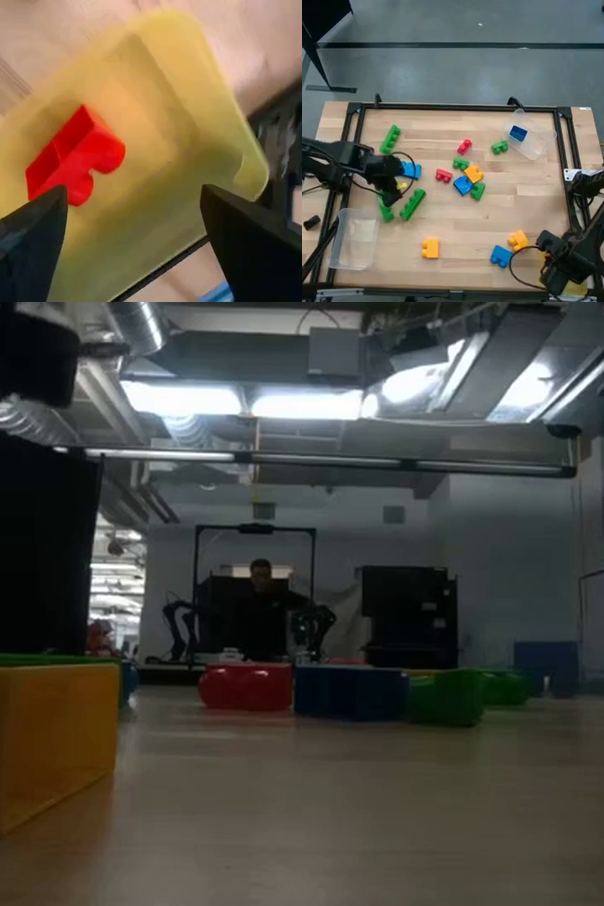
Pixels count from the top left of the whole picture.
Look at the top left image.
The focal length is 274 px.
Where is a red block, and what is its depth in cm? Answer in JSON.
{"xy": [76, 155], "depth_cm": 15.3}
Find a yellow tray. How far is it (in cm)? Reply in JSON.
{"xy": [198, 109], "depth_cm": 18.4}
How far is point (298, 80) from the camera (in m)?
0.211
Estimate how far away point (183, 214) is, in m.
0.189
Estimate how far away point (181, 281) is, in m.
0.306
